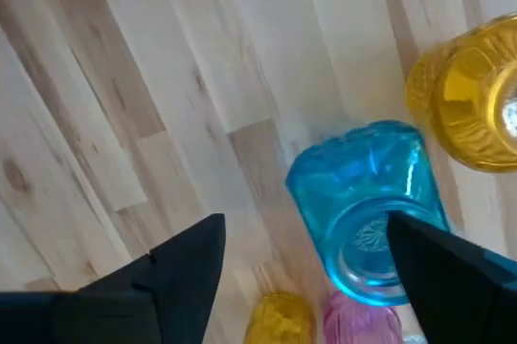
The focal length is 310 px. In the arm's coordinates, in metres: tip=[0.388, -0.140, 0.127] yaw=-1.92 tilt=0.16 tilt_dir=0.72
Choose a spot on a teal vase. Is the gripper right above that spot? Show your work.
Teal vase: at (368, 225)
Going straight down, the gripper lands at: (311, 196)
Error right in the picture ≈ 0.023 m
Error up in the picture ≈ -0.004 m
Picture right, in the arm's axes = (cos(yaw), sin(yaw)) = (cos(-1.92), sin(-1.92)) = (-0.342, -0.940)
Picture up, in the arm's axes = (-sin(yaw), cos(yaw)) = (0.940, -0.342)
Move = error right × picture right + error up × picture up = 0.023 × (-0.342, -0.940) + (-0.004) × (0.940, -0.342) = (-0.012, -0.020) m
Target = tip + move = (0.388, -0.140) + (-0.012, -0.020) = (0.376, -0.160) m
Distance to move = √((-0.012)² + (-0.020)²) = 0.023 m
Lined up (within 0.02 m)? 0.023 ≥ 0.02, so no
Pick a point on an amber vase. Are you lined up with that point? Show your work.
Amber vase: at (502, 91)
Going straight down, the gripper lands at: (311, 196)
Error right in the picture ≈ 0.074 m
Error up in the picture ≈ 0.046 m
Picture right, in the arm's axes = (cos(yaw), sin(yaw)) = (cos(-1.92), sin(-1.92)) = (-0.342, -0.940)
Picture up, in the arm's axes = (-sin(yaw), cos(yaw)) = (0.940, -0.342)
Move = error right × picture right + error up × picture up = 0.074 × (-0.342, -0.940) + 0.046 × (0.940, -0.342) = (0.018, -0.085) m
Target = tip + move = (0.388, -0.140) + (0.018, -0.085) = (0.406, -0.225) m
Distance to move = √(0.018² + (-0.085)²) = 0.087 m
Lined up (within 0.02 m)? 0.087 ≥ 0.02, so no
